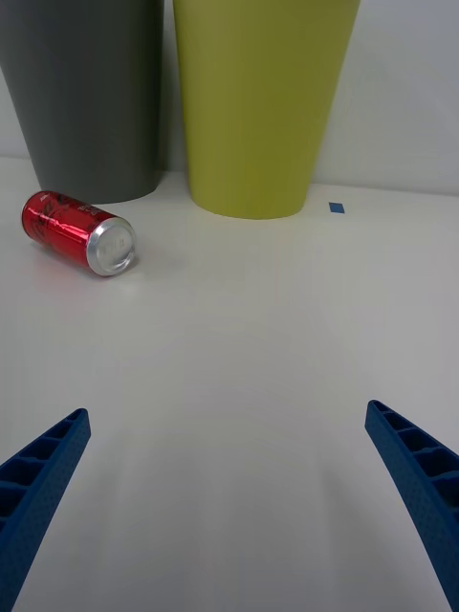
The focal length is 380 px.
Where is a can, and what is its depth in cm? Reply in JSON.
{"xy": [102, 243], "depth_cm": 30.6}
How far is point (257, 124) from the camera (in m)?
0.39
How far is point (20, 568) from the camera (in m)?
0.09
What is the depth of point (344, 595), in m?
0.15
